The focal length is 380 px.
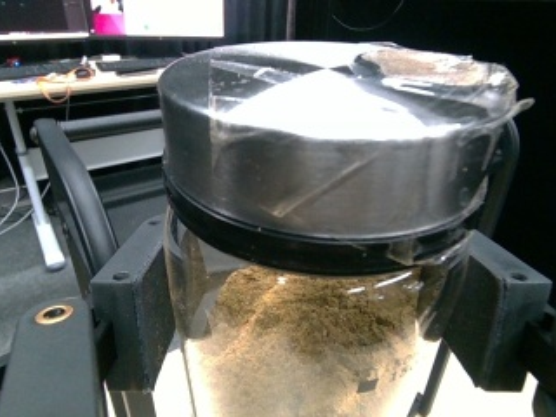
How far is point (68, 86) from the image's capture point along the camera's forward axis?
4.283 feet

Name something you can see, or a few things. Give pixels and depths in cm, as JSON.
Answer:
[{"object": "lid", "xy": [325, 141], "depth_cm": 5.0}, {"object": "jar", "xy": [317, 287], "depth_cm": 6.1}]

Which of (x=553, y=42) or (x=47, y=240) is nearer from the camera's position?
(x=553, y=42)

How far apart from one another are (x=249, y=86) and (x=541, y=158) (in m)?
1.11

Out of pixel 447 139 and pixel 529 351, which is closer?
pixel 447 139

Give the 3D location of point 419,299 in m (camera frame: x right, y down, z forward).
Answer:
(0.025, 0.016, 0.066)

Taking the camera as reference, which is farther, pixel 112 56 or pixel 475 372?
pixel 112 56

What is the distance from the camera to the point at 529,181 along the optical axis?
38.91 inches

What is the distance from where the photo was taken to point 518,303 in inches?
2.81

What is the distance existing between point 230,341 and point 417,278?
0.04 metres

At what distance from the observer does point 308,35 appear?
1.61 metres

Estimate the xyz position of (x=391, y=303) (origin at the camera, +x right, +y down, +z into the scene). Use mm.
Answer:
(19, 16, 64)

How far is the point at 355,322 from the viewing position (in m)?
0.06

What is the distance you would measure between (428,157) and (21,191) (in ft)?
7.85

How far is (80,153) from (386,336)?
2034 millimetres

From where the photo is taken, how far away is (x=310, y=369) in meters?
0.07

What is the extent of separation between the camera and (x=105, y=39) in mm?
1761

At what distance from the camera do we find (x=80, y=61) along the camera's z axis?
64.66 inches
